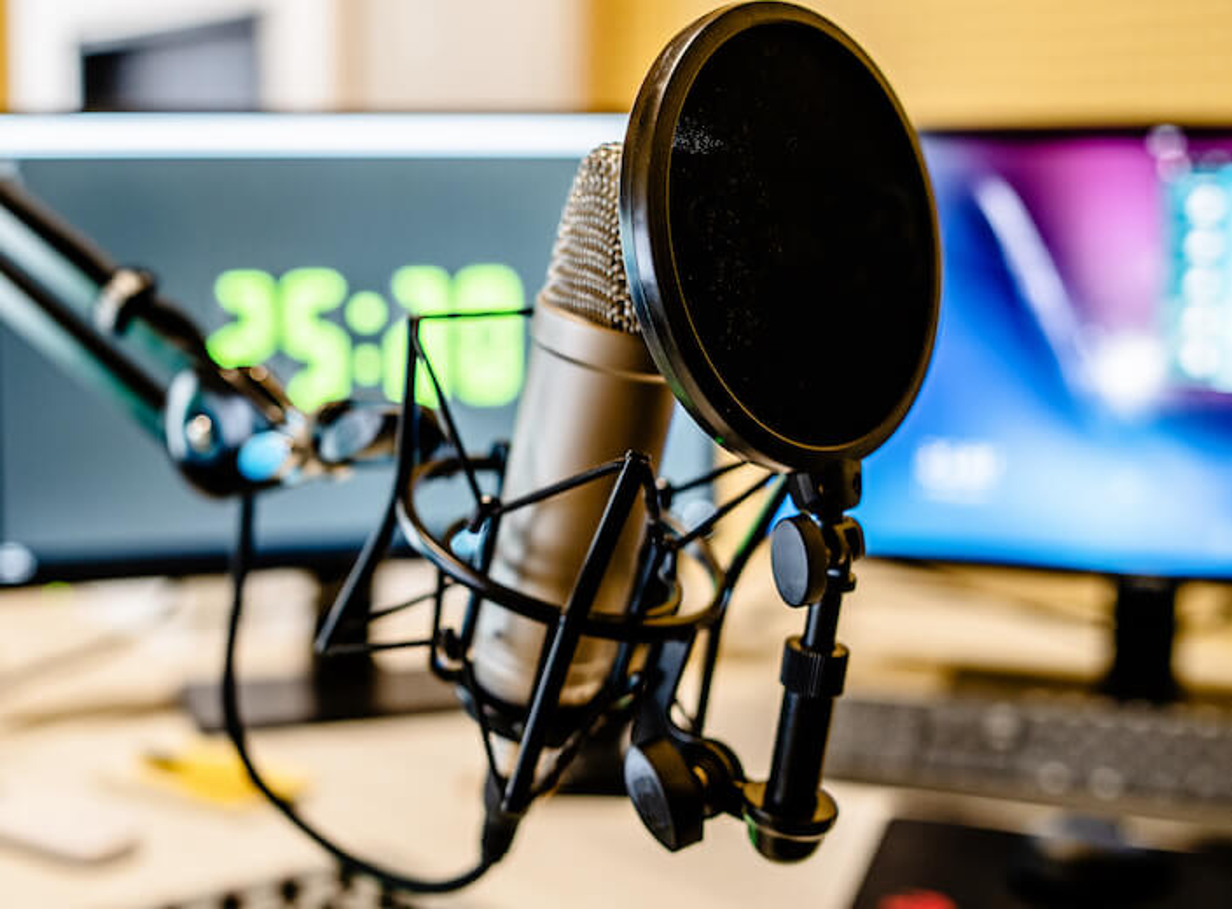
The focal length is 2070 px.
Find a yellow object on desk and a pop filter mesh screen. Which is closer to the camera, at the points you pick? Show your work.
Yellow object on desk: at (215, 775), depth ≈ 113.4 cm
Pop filter mesh screen: at (801, 233), depth ≈ 64.4 cm
Comparison: 64.4 < 113.4
Closer: pop filter mesh screen
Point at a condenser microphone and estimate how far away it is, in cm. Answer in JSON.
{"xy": [574, 437], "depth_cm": 68.1}
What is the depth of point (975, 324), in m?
1.273
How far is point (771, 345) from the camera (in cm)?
63.5
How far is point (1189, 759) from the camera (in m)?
1.156
